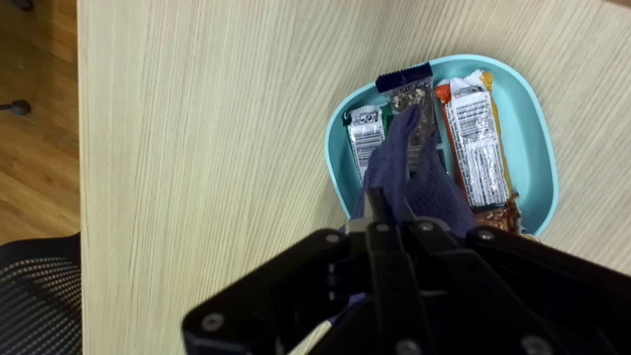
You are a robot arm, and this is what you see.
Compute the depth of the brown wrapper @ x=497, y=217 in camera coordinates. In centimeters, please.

Close to 31.0 centimeters.

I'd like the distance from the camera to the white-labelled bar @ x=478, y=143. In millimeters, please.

Estimated at 298 millimeters.

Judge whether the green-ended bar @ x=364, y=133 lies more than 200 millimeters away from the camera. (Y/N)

Y

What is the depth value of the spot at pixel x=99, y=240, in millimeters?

It's about 553 millimeters away.

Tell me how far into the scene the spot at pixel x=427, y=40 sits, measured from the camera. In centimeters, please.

31.3 centimeters.

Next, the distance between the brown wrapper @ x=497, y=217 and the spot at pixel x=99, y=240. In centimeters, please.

The distance is about 55.2 centimeters.

